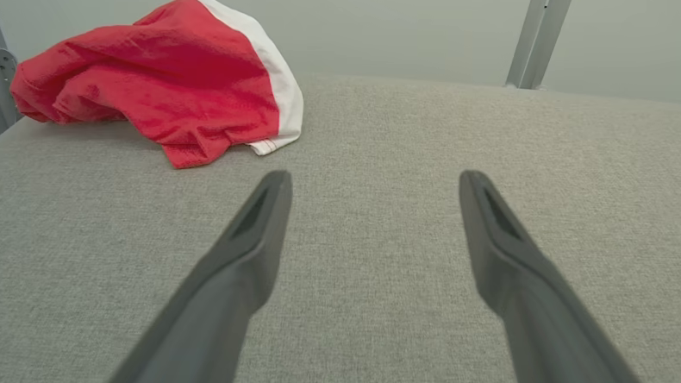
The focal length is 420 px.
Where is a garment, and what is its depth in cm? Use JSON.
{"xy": [184, 72], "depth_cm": 34.0}
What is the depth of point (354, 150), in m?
0.352
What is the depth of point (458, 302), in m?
0.242
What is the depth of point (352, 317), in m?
0.230
